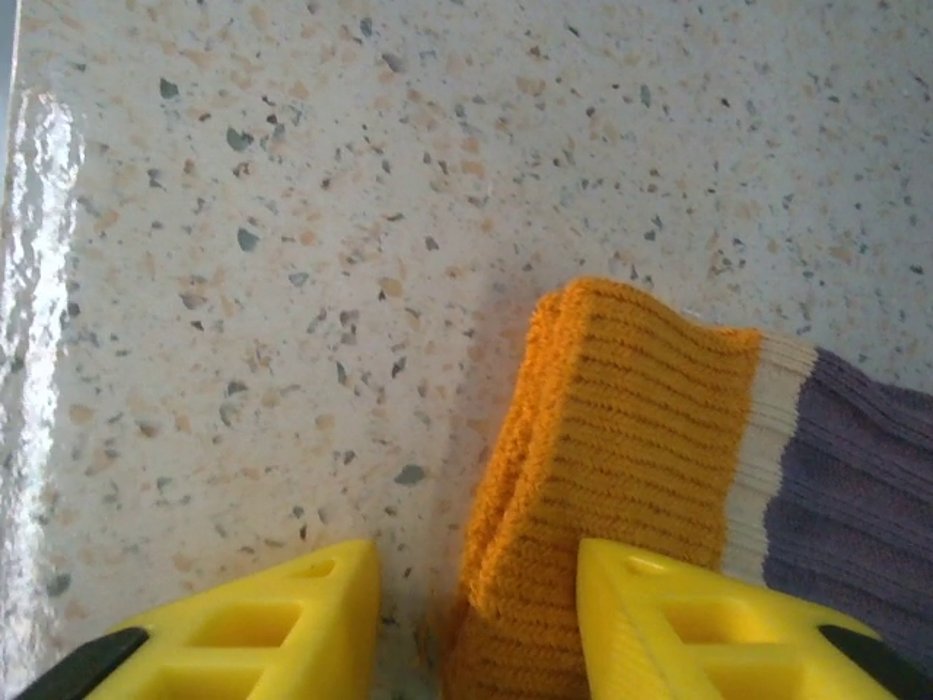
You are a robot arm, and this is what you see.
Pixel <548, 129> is 0.0 cm above the counter.
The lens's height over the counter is 9.8 cm.
